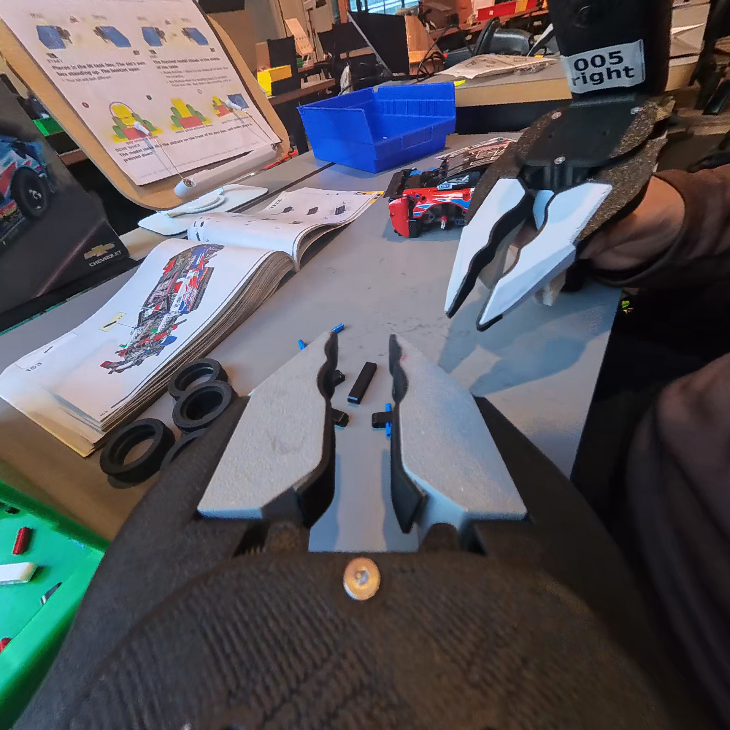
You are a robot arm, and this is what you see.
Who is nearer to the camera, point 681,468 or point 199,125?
point 681,468
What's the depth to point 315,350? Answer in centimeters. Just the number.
11.6
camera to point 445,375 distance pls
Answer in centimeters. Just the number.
10.4
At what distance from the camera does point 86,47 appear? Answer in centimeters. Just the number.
39.9
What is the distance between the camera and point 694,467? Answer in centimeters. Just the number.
16.2
